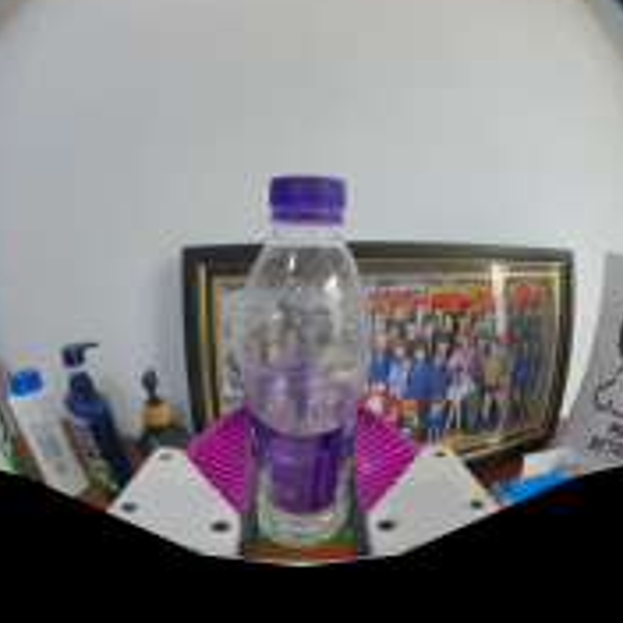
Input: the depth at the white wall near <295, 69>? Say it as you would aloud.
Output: fourteen inches
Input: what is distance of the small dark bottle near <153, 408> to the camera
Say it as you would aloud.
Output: twelve inches
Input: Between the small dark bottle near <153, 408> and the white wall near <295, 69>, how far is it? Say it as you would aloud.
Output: twenty inches
